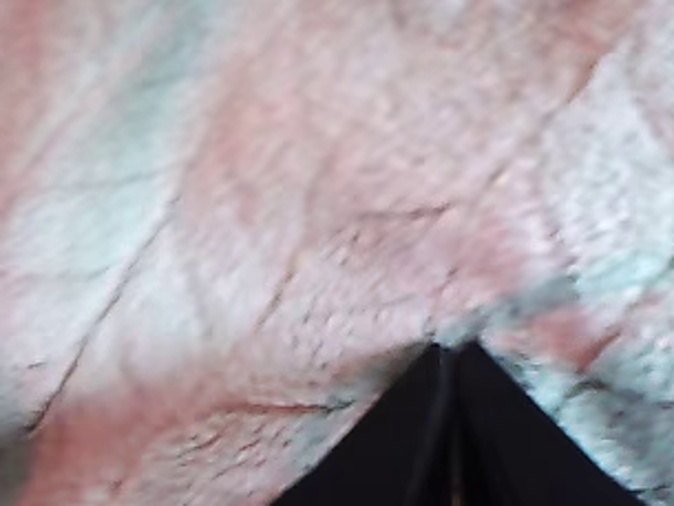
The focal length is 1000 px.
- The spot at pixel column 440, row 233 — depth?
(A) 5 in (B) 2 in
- A
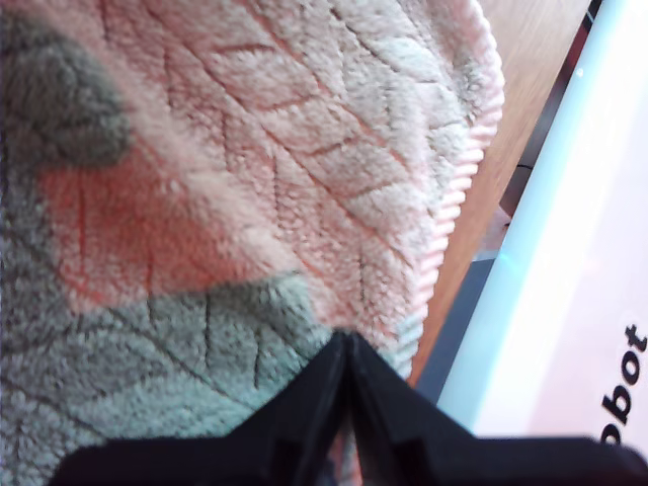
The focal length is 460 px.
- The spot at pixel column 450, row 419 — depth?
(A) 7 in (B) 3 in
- B
